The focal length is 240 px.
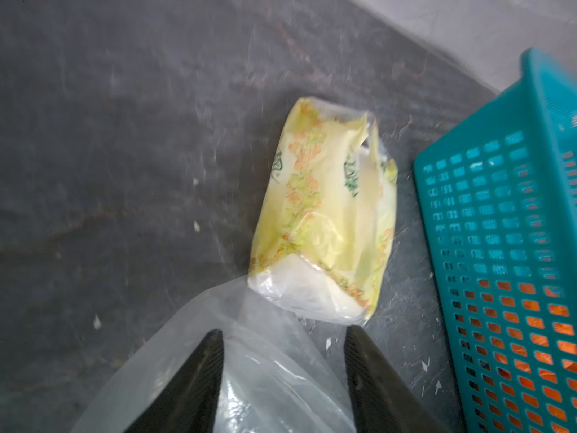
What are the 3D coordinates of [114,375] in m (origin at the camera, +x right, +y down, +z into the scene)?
(-0.076, 0.065, 0.107)

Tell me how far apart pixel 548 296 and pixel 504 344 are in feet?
0.17

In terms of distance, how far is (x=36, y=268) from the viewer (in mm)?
99

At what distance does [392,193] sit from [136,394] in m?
0.18

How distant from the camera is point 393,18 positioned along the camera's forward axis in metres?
0.28

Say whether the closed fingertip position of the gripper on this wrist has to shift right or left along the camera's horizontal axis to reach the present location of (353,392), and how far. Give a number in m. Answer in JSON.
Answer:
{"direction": "right", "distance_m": 0.025}

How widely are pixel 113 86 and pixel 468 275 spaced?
27.9 centimetres

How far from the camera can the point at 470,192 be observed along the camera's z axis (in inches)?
7.91

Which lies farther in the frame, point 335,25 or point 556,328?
point 335,25

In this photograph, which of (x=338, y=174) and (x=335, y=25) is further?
(x=335, y=25)

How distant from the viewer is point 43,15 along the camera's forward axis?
110 mm

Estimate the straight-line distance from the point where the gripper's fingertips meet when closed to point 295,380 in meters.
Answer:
0.07

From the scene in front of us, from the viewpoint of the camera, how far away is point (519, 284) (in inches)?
6.93

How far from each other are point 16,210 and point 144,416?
9.7 centimetres

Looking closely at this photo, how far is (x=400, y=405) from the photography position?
63 millimetres

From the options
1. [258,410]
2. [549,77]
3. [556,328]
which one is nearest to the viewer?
[258,410]

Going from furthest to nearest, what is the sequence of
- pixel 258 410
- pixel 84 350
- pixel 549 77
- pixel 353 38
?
1. pixel 353 38
2. pixel 549 77
3. pixel 258 410
4. pixel 84 350

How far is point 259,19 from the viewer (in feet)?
0.58

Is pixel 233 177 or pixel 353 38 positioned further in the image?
pixel 353 38

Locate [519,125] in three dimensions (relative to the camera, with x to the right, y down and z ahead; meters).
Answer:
(0.161, -0.060, 0.168)

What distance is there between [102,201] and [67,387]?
7.3cm

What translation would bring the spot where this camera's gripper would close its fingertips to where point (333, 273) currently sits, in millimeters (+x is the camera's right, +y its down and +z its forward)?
(26, -19, 36)

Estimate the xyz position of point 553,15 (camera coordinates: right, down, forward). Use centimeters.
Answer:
(36.5, -25.9, 32.8)

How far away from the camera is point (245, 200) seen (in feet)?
0.49

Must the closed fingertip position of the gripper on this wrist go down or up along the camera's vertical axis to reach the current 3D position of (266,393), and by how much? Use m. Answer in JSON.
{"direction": "down", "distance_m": 0.048}

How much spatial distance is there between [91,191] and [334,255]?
0.12 m

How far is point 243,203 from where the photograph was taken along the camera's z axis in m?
0.15
